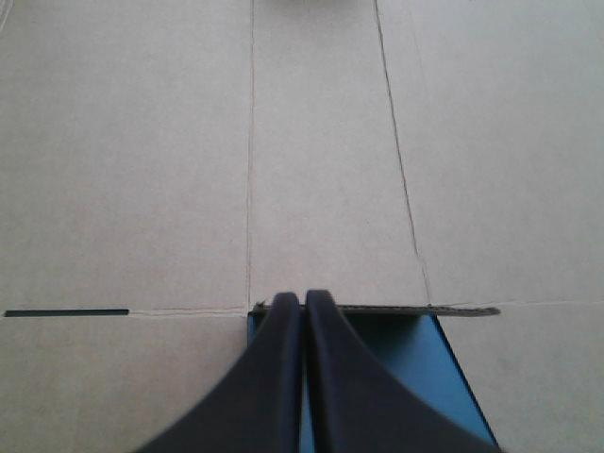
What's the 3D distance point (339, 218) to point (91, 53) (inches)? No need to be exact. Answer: approximately 8 in
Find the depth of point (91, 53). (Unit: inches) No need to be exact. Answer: approximately 12 in
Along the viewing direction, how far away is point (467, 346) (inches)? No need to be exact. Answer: approximately 10 in
